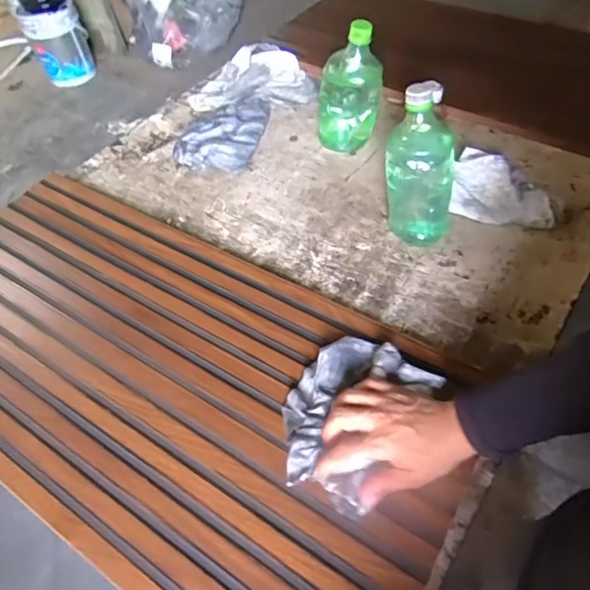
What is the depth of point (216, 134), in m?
0.817
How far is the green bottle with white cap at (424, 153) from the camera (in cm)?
60.6
